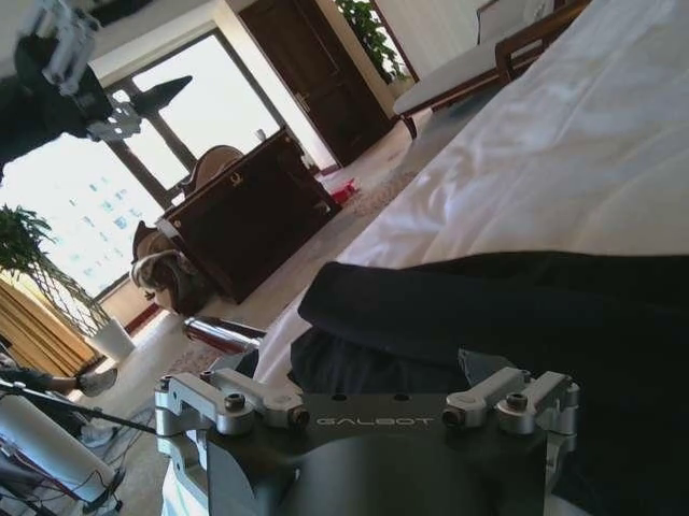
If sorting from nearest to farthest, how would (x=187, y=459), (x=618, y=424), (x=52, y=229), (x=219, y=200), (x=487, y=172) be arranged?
(x=187, y=459) → (x=618, y=424) → (x=487, y=172) → (x=219, y=200) → (x=52, y=229)

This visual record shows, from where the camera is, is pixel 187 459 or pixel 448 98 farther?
pixel 448 98

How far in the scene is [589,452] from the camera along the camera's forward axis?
8.15 inches

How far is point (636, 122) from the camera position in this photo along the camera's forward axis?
42.2cm

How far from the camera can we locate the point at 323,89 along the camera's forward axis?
15.666 ft

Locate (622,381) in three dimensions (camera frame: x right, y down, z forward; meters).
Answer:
(0.145, 0.061, 0.215)

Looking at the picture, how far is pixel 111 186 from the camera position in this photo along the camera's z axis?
179.71 inches

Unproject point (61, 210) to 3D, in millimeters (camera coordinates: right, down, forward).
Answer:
(-2878, -534, 4339)

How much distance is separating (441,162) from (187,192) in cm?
416.9

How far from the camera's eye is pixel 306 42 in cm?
465.7

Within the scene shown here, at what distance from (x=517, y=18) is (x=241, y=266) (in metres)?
2.807

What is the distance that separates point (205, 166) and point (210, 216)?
1.647 m

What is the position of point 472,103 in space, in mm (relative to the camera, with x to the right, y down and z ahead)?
(1172, -1401, 3723)

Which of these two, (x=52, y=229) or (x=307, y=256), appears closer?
(x=307, y=256)

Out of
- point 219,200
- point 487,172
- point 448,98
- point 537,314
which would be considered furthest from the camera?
point 448,98

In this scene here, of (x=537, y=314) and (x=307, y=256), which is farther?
(x=307, y=256)

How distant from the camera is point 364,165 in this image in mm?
4393

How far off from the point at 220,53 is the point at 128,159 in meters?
1.685

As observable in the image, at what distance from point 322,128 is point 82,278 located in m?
3.063

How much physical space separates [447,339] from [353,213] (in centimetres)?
293.0

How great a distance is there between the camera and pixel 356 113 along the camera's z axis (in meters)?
4.966

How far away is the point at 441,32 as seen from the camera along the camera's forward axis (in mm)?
3847

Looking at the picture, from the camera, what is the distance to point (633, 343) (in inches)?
8.76
